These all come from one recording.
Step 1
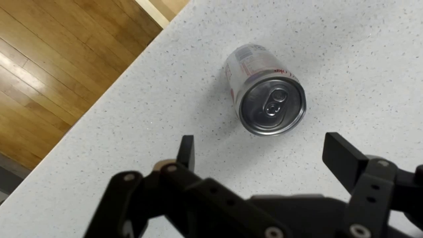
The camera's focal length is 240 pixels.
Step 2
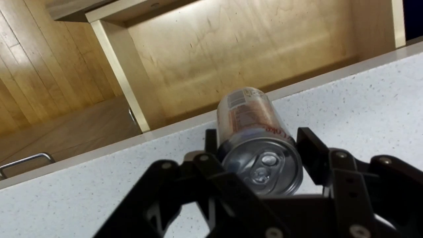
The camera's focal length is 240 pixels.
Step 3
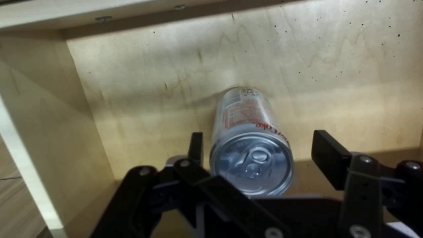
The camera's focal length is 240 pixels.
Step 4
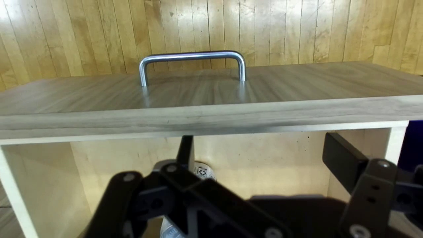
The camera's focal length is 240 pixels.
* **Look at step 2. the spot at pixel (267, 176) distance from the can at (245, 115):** 4.4 cm
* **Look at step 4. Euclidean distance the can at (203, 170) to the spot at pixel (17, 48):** 112.7 cm
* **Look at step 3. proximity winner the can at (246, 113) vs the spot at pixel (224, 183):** the spot at pixel (224, 183)
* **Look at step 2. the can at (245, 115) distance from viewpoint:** 17.3 cm
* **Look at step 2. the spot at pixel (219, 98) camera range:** 41.7 cm
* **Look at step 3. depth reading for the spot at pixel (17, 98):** 17.8 cm
